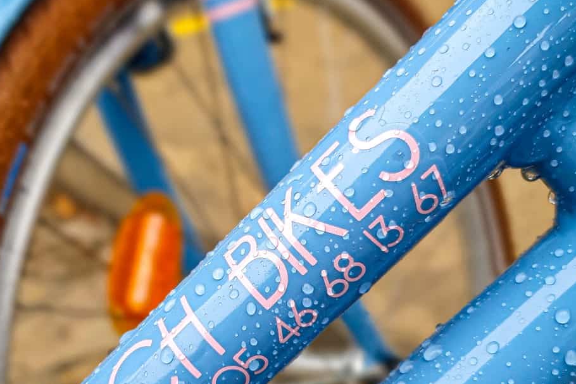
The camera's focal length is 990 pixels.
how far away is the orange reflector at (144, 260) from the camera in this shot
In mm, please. The depth is 614 mm.
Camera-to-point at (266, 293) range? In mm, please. The point at (266, 293) sits about 428 mm away.
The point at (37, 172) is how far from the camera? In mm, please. Roughly 596 mm from the viewpoint.
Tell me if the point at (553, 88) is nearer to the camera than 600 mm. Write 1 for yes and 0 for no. 1
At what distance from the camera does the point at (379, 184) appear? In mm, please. The depth is 421 mm.
